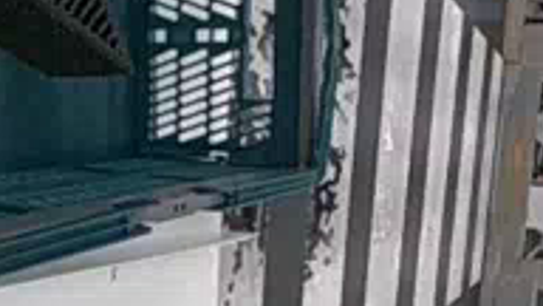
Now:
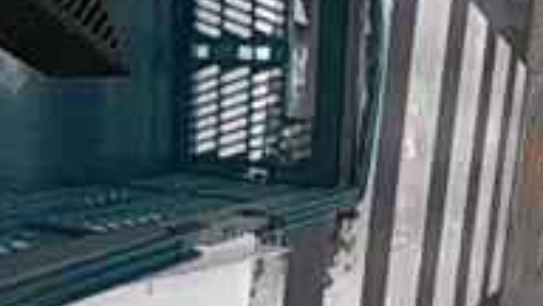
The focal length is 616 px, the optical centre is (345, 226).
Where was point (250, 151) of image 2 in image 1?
[210, 134]
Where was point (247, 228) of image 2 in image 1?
[200, 205]
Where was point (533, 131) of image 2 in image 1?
[510, 123]
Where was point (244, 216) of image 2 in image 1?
[196, 194]
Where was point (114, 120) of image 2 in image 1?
[70, 104]
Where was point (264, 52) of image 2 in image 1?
[222, 34]
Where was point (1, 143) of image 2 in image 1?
out of view
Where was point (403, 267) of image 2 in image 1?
[383, 259]
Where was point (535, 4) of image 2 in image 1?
out of view
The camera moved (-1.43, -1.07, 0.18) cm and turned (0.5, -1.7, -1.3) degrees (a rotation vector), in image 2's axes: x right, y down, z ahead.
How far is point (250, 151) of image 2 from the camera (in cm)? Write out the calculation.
Match in image 1: (210, 134)
Lens distortion: small
Corrected for the turn = (210, 134) rotated by (-0.5, 1.7, 1.3) degrees = (231, 137)
Parallax in x = 231 - 250 = -19 px
Pixels from centre = 231 - 345 = -114 px
Depth = (focal length * move right - pixels from centre * move ahead) / parallax = (616 * (-1.43) - (-114) * 0.18) / (-19) = (-880.88 - (-20.52)) / (-19) = -860.36 / (-19) = 45.3 cm
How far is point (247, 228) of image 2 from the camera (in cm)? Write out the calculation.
Match in image 1: (200, 205)
Lens distortion: small
Corrected for the turn = (200, 205) rotated by (-0.5, 1.7, 1.3) degrees = (220, 207)
Parallax in x = 220 - 247 = -27 px
Pixels from centre = 220 - 345 = -125 px
Depth = (focal length * move right - pixels from centre * move ahead) / parallax = (616 * (-1.43) - (-125) * 0.18) / (-27) = (-880.88 - (-22.5)) / (-27) = -858.38 / (-27) = 31.8 cm
